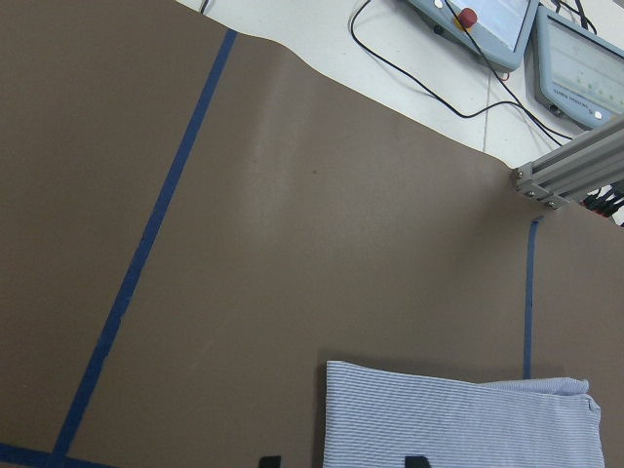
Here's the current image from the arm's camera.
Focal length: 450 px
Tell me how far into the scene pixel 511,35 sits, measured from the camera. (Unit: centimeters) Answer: 77.3 centimeters
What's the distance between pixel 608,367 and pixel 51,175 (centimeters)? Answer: 60.4 centimeters
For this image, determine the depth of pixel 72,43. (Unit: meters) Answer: 0.385 meters
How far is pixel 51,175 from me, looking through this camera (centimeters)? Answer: 34.7 centimeters
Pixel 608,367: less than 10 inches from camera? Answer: No
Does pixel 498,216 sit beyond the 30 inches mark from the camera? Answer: No
